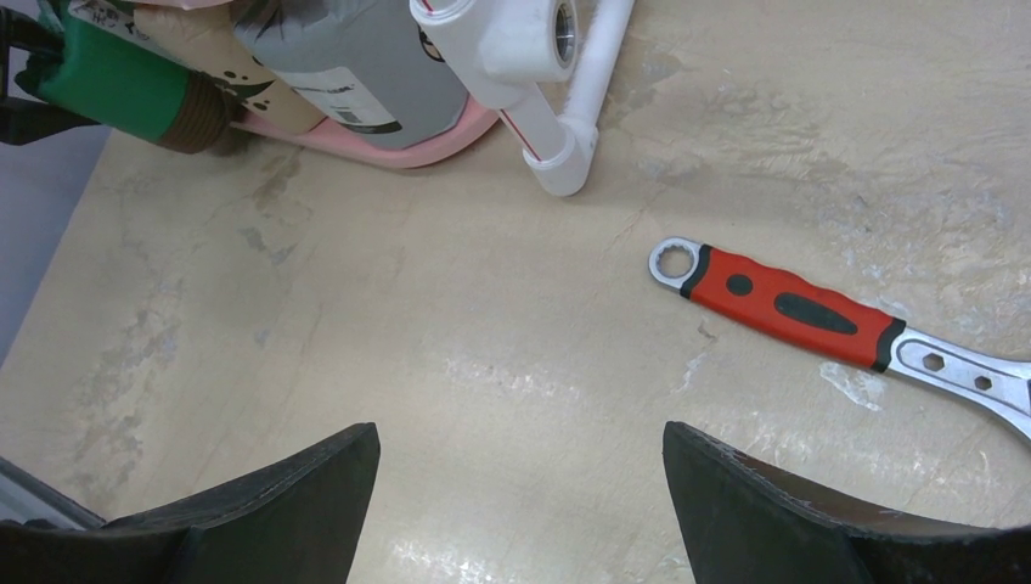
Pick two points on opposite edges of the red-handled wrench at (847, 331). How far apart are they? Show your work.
True size: about 3.1 cm
Endpoints: (836, 358), (859, 303)
Size in pixels = sqrt((859 - 836)^2 + (358 - 303)^2) = 60 px
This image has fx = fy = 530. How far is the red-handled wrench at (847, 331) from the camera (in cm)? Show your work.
Distance from the camera = focal length * true size / size in pixels = 530 * 3.1 / 60 = 27.4 cm
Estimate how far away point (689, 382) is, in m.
0.30
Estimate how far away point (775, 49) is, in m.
0.34
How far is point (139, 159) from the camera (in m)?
0.56
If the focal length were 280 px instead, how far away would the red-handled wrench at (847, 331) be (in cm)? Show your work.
Distance from the camera = focal length * true size / size in pixels = 280 * 3.1 / 60 = 14.5 cm
